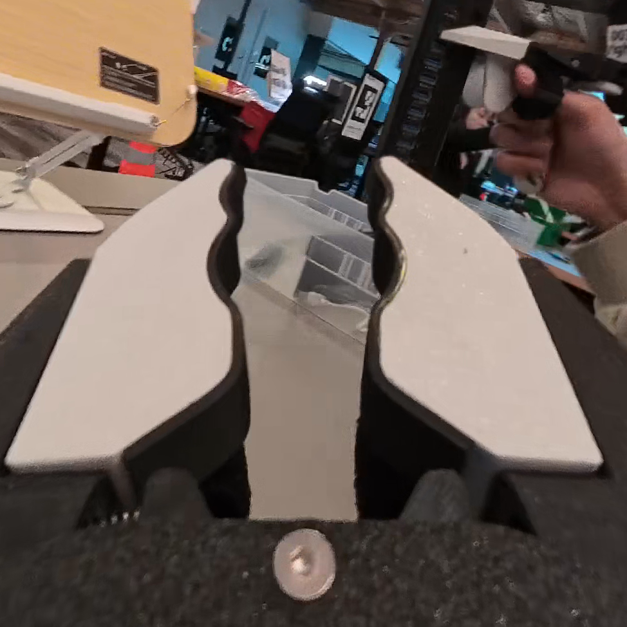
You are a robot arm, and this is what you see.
- Estimate how far the spot at pixel x=358, y=327 lies from the spot at pixel x=53, y=452 in the physical scene. [metres]
- About 0.469 metres
- distance camera the spot at pixel x=187, y=223
[metres]
- About 0.100 metres
- Work out whether the spot at pixel x=482, y=138 or the spot at pixel x=417, y=162 is the more distant one.
- The spot at pixel x=482, y=138
- From where this photo was taken, how far away is the spot at pixel x=18, y=280, in metres?
- About 0.389 metres
- For this image, determine the depth of the spot at pixel x=358, y=327. [metres]
- About 0.531 metres
- please estimate depth for the spot at pixel x=191, y=356
[metres]
- About 0.077 metres
- distance from the spot at pixel x=187, y=223 to the spot at pixel x=18, y=280, in metres?
- About 0.348 metres
